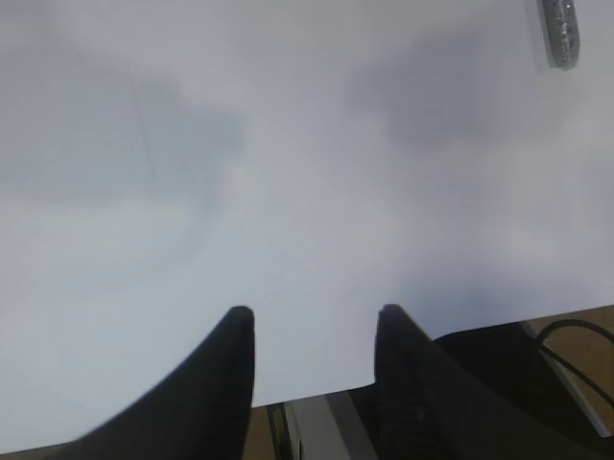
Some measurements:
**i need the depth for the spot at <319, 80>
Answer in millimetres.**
260

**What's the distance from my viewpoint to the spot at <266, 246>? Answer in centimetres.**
26.9

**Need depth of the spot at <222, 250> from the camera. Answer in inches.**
10.5

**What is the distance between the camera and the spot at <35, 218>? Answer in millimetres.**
249

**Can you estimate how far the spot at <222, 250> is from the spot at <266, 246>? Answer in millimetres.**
25

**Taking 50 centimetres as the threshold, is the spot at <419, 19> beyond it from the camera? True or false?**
false

